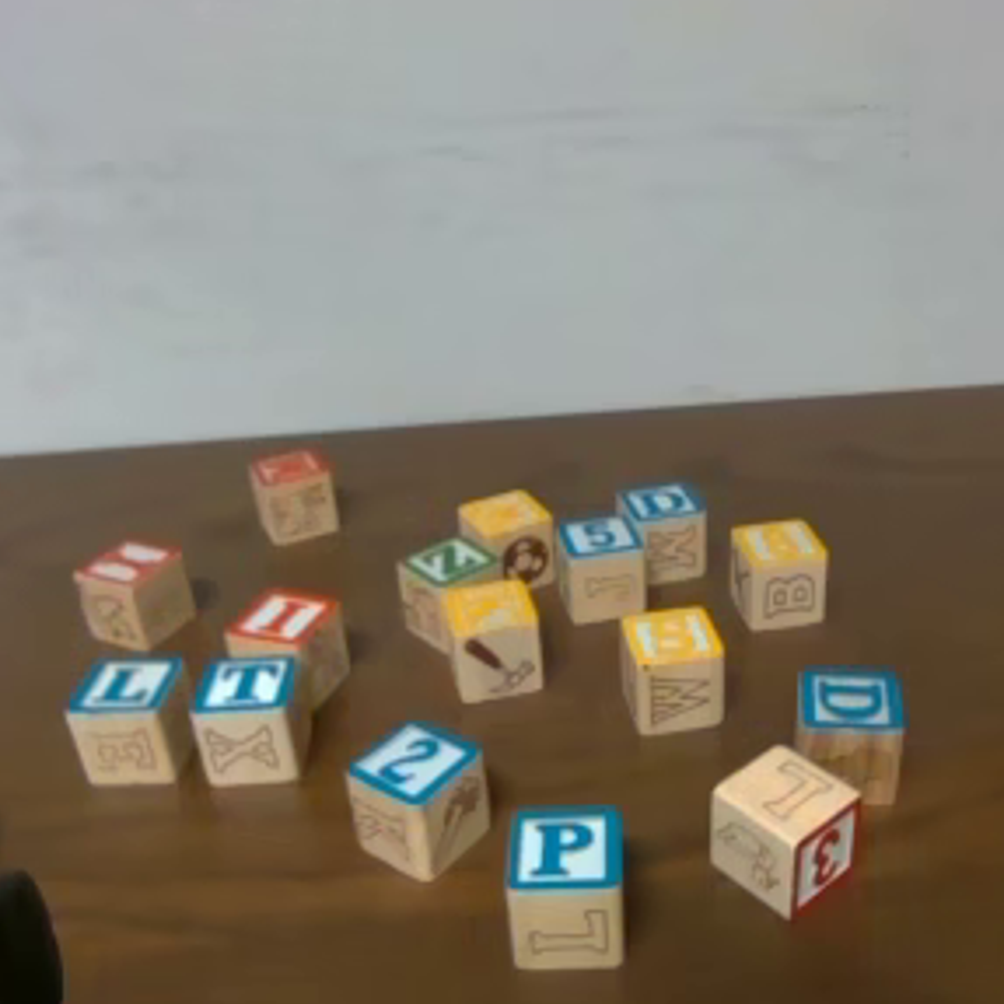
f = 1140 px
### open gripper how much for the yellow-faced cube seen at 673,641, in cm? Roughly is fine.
About 3 cm.

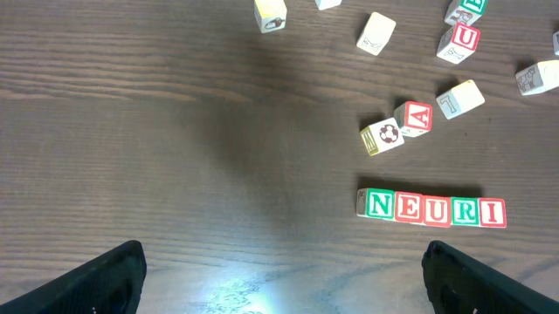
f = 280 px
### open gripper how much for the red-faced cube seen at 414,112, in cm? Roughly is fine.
About 4 cm.

